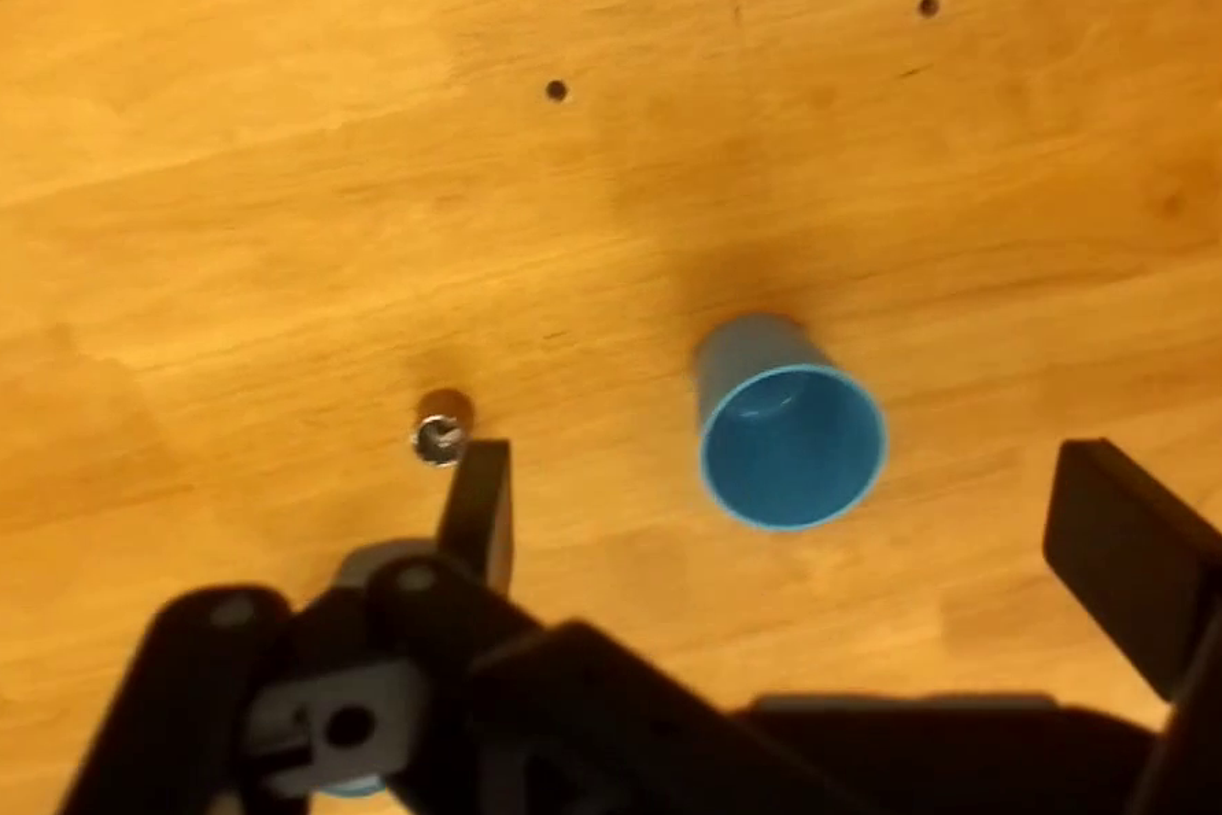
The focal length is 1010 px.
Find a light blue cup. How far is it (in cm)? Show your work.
Location: (790, 416)
Edges: (785, 319), (798, 528)
Span in the image = sqrt((798 - 785)**2 + (528 - 319)**2) = 209 px
Real span ~ 9.1 cm
Distance = focal length * real span / span in the image = 1010 * 9.1 / 209 = 44.0 cm
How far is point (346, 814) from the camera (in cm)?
57.5
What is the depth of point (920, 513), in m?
0.519
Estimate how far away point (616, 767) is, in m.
0.079
